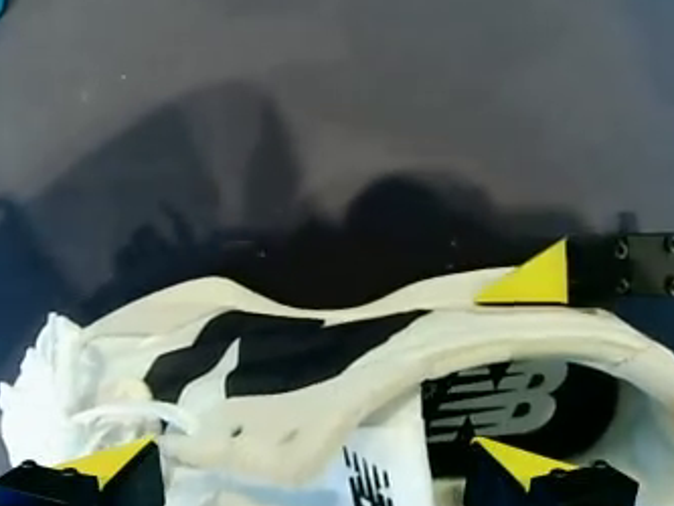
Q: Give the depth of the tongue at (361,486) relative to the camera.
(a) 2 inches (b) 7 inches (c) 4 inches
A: c
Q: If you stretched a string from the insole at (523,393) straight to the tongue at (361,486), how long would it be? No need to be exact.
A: 3 inches
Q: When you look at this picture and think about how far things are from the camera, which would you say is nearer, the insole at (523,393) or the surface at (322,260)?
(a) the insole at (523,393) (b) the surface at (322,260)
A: a
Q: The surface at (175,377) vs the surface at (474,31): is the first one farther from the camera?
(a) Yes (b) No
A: b
